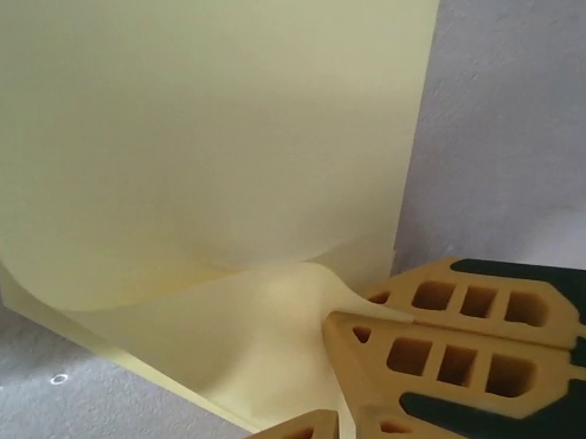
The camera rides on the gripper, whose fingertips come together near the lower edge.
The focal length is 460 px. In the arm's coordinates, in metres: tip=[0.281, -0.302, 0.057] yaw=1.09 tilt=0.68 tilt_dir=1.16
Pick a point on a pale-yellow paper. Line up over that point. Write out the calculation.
Pale-yellow paper: pixel (182, 141)
Where the gripper would land: (249, 339)
Gap right in the picture: about -0.011 m
Gap up in the picture: about 0.053 m
Picture right, in the arm's axes = (cos(yaw), sin(yaw)) = (cos(1.09), sin(1.09)) = (0.462, 0.887)
Picture up, in the arm's axes = (-sin(yaw), cos(yaw)) = (-0.887, 0.462)
Move = gap right * picture right + gap up * picture up = -0.011 * (0.462, 0.887) + 0.053 * (-0.887, 0.462) = (-0.052, 0.015) m
New position = tip + move = (0.281, -0.302) + (-0.052, 0.015) = (0.229, -0.287) m
Distance to move = sqrt((-0.052)^2 + 0.015^2) = 0.054 m
Lined up before moving (within 0.02 m)? 0.054 >= 0.02, so no
